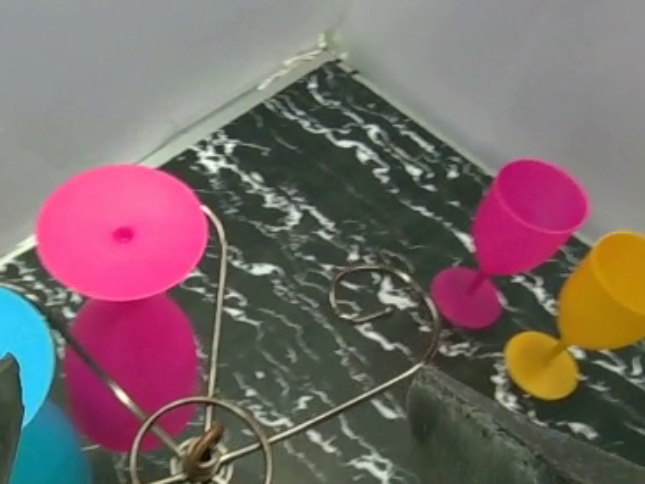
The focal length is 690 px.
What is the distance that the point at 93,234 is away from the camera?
0.957 ft

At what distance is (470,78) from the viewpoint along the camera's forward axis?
888 mm

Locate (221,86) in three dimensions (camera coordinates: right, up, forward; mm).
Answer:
(-124, 189, 846)

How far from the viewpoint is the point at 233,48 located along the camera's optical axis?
820 mm

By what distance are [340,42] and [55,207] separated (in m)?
0.765

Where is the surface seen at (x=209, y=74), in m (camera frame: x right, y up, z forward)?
(-0.133, 0.196, 0.811)

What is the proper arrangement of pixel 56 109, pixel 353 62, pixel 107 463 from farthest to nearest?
1. pixel 353 62
2. pixel 56 109
3. pixel 107 463

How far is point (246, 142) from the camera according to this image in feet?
2.692

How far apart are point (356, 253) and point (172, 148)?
0.245 m

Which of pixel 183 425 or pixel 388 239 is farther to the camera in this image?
pixel 388 239

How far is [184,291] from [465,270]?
0.304 m

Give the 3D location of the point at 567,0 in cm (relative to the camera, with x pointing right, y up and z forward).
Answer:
(24.9, 24.7, 77.1)

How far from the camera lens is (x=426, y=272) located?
764mm

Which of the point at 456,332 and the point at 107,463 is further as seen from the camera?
the point at 456,332

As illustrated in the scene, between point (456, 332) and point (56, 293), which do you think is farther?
point (456, 332)

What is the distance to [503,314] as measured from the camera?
2.476 ft

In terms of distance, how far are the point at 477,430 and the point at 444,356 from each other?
23.92 inches

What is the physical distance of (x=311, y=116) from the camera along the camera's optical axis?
0.872 m

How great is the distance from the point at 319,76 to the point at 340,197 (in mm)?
206

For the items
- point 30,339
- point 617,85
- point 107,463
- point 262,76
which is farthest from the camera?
point 262,76

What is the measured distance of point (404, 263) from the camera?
2.506 ft

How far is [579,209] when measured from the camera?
638mm

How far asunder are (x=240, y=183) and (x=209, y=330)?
197 mm
